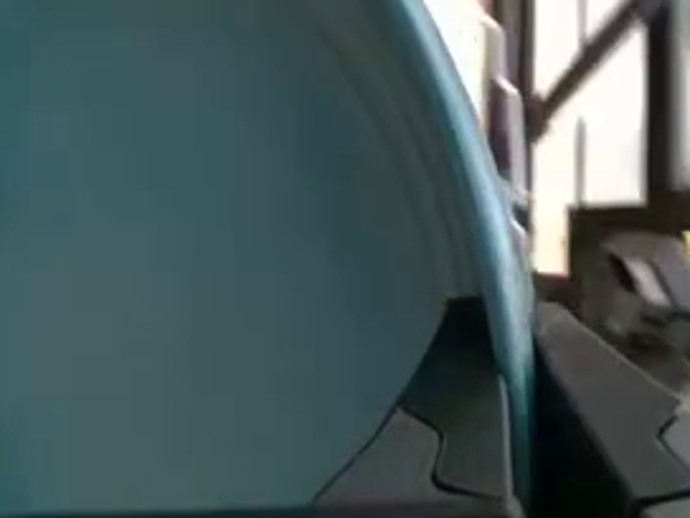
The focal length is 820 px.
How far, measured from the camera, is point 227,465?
0.495ft

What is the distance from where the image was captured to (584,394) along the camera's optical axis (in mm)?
77

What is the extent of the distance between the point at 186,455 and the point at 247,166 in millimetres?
55

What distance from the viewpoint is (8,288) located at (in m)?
0.178

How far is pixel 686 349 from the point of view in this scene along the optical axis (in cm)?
40.2

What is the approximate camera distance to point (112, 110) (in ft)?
0.517

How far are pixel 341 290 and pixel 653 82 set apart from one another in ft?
3.410

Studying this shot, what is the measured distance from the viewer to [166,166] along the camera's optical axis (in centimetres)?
15.3

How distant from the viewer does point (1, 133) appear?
17.3 centimetres

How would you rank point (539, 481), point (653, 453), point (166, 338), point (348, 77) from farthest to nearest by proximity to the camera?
1. point (166, 338)
2. point (348, 77)
3. point (539, 481)
4. point (653, 453)

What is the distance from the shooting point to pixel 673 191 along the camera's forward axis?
101.9cm

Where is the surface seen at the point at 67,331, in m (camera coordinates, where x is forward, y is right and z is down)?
(0.171, -0.054, 0.014)

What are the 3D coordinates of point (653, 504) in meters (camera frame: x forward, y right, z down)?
(0.059, 0.023, 0.018)

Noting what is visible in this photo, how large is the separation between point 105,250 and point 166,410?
0.033 metres

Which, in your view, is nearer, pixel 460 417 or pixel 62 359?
pixel 460 417

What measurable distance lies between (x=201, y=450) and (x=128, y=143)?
5.8 cm

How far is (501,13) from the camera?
80.1cm

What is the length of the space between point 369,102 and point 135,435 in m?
0.081

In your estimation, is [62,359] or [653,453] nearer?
[653,453]

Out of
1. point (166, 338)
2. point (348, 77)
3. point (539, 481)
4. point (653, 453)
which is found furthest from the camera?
point (166, 338)

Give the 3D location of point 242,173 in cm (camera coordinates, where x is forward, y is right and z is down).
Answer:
(14.3, -1.7, -1.5)

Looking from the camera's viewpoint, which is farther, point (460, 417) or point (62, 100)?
point (62, 100)

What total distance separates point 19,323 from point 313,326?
0.237 ft
